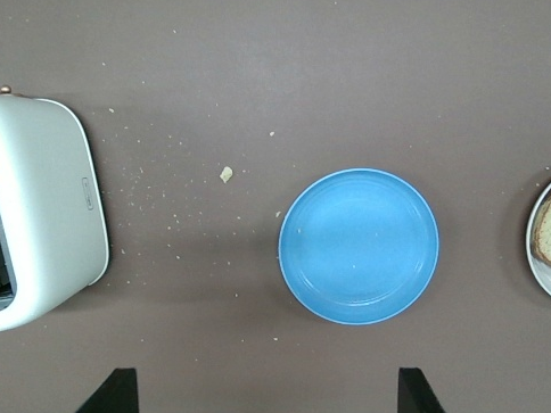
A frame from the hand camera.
Turned upside down by a half turn, would the image show the toaster in its right half?

yes

If someone accidentally deleted half the image and the toaster survived, which half went, right or left?

right

